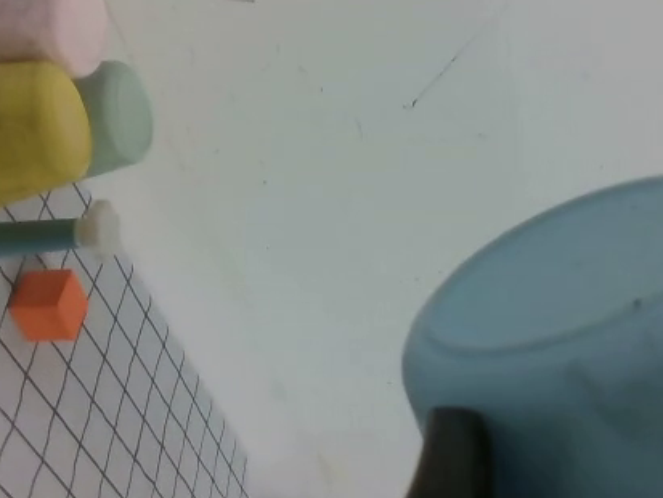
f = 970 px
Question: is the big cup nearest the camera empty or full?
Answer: looks empty

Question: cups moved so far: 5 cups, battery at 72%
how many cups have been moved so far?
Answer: 5 cups

Question: Between the pale green cup at (119, 119) and the orange cube at (50, 304), which is at greater depth?
Answer: the orange cube

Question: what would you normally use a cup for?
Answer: it's normally used for holding drinks.

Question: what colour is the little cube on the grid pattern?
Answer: orange

